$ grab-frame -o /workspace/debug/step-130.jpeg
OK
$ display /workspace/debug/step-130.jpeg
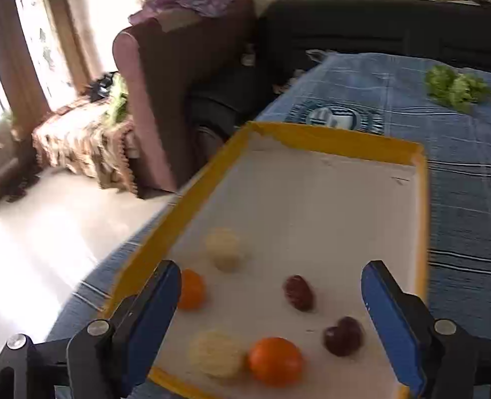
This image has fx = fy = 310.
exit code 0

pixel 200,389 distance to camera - 192 mm
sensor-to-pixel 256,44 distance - 1628 mm
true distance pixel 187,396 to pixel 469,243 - 280 mm
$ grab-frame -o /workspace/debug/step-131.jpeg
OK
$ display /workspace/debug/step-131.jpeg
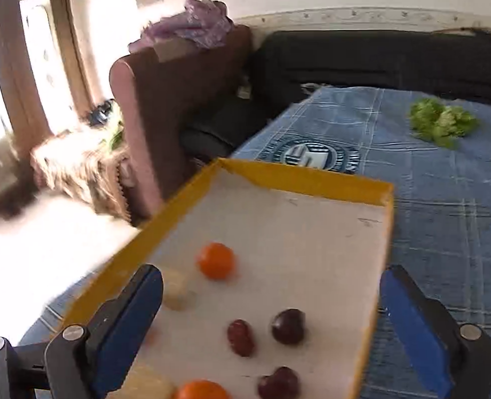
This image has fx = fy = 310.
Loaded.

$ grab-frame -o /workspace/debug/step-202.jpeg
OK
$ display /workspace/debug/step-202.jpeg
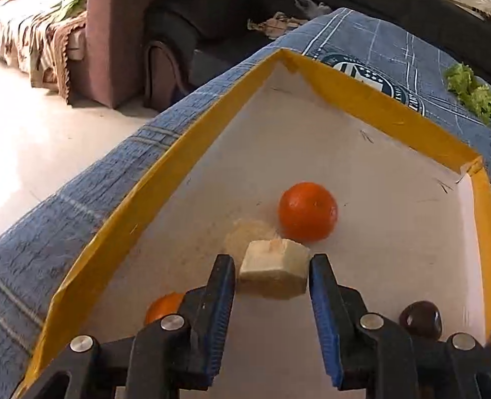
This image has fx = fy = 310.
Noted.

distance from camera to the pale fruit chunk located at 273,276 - 112 mm
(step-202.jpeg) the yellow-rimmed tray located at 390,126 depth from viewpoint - 263 mm
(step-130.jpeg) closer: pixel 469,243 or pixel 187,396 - pixel 187,396
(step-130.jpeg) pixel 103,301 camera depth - 262 mm
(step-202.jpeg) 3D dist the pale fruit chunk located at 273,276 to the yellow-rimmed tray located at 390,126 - 220 mm
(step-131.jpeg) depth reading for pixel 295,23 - 1638 mm
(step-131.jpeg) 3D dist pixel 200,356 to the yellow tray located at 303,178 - 234 mm
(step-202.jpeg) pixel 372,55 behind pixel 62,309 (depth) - 313 mm
